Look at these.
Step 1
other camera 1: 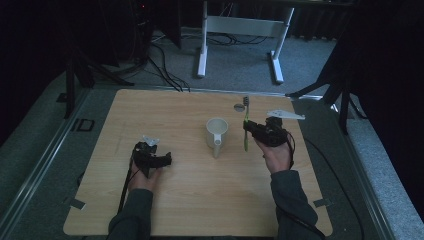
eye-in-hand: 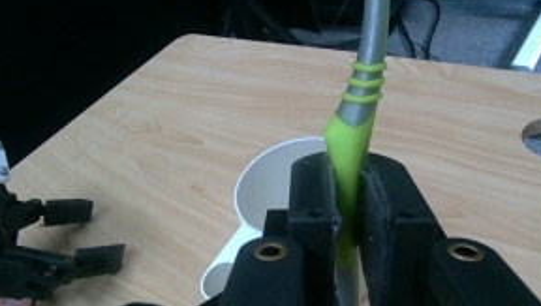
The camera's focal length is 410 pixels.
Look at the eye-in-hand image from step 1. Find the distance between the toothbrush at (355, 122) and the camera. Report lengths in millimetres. 94
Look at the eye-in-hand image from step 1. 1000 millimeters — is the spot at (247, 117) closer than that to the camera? Yes
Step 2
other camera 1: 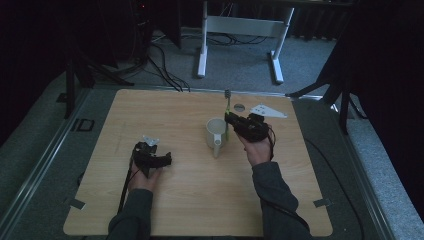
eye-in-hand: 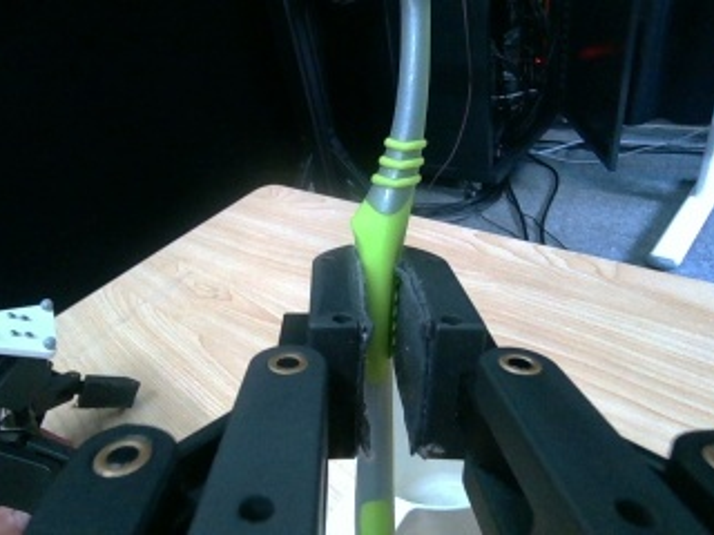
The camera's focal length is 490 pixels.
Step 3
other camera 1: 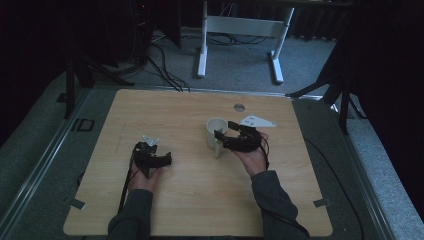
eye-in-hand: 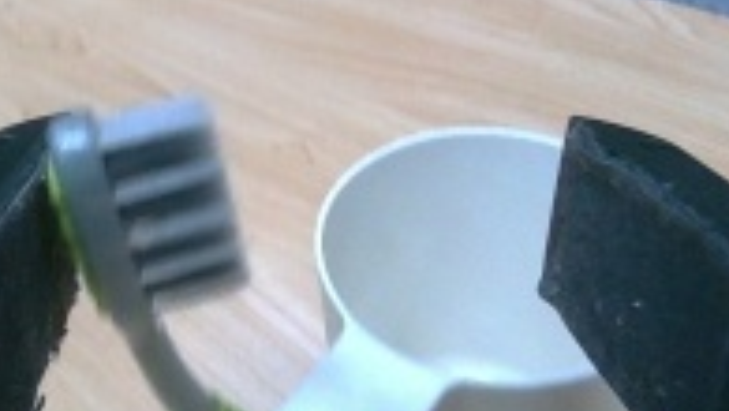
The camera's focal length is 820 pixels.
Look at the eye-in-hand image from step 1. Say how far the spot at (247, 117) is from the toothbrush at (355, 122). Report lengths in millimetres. 380
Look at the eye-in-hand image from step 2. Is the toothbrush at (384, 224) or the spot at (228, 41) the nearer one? toothbrush at (384, 224)
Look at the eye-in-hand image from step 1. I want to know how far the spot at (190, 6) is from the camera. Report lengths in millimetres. 1456
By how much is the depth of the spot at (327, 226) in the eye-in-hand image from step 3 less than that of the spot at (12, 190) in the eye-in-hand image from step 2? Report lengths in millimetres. 722
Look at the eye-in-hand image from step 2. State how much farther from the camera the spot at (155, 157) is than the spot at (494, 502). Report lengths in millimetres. 1079
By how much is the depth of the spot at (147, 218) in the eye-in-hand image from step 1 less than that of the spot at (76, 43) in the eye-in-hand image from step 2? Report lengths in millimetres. 548
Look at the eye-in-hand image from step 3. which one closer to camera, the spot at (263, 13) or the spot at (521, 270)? spot at (521, 270)
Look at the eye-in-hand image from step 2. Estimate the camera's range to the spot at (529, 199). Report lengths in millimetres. 1647
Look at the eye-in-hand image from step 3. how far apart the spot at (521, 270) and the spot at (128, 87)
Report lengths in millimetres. 241
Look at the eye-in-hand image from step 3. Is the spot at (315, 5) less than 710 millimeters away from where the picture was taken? Yes
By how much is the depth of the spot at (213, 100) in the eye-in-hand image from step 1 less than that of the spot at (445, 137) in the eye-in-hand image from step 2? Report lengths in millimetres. 1067
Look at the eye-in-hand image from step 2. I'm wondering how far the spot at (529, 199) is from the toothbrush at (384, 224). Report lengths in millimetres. 1665
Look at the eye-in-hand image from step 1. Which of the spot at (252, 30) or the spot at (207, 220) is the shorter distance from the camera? spot at (207, 220)
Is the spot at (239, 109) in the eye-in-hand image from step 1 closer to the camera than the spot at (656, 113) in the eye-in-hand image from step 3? No
